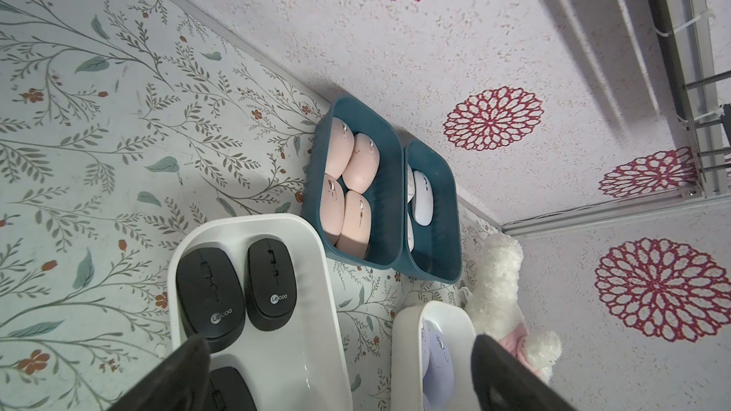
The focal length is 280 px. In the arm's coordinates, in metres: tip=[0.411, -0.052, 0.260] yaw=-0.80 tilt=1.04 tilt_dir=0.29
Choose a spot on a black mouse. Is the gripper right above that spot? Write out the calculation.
Black mouse: pixel (207, 281)
Going straight down, the gripper lands at: (195, 328)
Offset right in the image ≈ 0.004 m
Offset up in the image ≈ 0.040 m
Image right, in the arm's axes = (cos(yaw), sin(yaw)) = (cos(-0.80), sin(-0.80)) = (0.697, -0.717)
Image up, in the arm's axes = (-sin(yaw), cos(yaw)) = (0.717, 0.697)
Move = offset right * image right + offset up * image up = 0.004 * (0.697, -0.717) + 0.040 * (0.717, 0.697) = (0.031, 0.025) m
New position = tip + move = (0.411, -0.052) + (0.031, 0.025) = (0.442, -0.027) m
Length of the move = sqrt(0.031^2 + 0.025^2) = 0.040 m
Lined up (within 0.02 m)? 0.040 >= 0.02, so no
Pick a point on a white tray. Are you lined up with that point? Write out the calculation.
White tray: pixel (290, 364)
Going straight down, the gripper lands at: (195, 328)
Offset right in the image ≈ 0.117 m
Offset up in the image ≈ -0.040 m
Image right, in the arm's axes = (cos(yaw), sin(yaw)) = (cos(-0.80), sin(-0.80)) = (0.697, -0.717)
Image up, in the arm's axes = (-sin(yaw), cos(yaw)) = (0.717, 0.697)
Move = offset right * image right + offset up * image up = 0.117 * (0.697, -0.717) + (-0.040) * (0.717, 0.697) = (0.053, -0.112) m
New position = tip + move = (0.411, -0.052) + (0.053, -0.112) = (0.464, -0.164) m
Length of the move = sqrt(0.053^2 + (-0.112)^2) = 0.124 m
Lined up (within 0.02 m)? 0.124 >= 0.02, so no
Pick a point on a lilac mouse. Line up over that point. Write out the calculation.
Lilac mouse: pixel (439, 377)
Going straight down, the gripper lands at: (195, 328)
Offset right in the image ≈ 0.373 m
Offset up in the image ≈ -0.077 m
Image right, in the arm's axes = (cos(yaw), sin(yaw)) = (cos(-0.80), sin(-0.80)) = (0.697, -0.717)
Image up, in the arm's axes = (-sin(yaw), cos(yaw)) = (0.717, 0.697)
Move = offset right * image right + offset up * image up = 0.373 * (0.697, -0.717) + (-0.077) * (0.717, 0.697) = (0.205, -0.321) m
New position = tip + move = (0.411, -0.052) + (0.205, -0.321) = (0.616, -0.373) m
Length of the move = sqrt(0.205^2 + (-0.321)^2) = 0.381 m
Already lined up (within 0.02 m)? 0.381 >= 0.02, so no
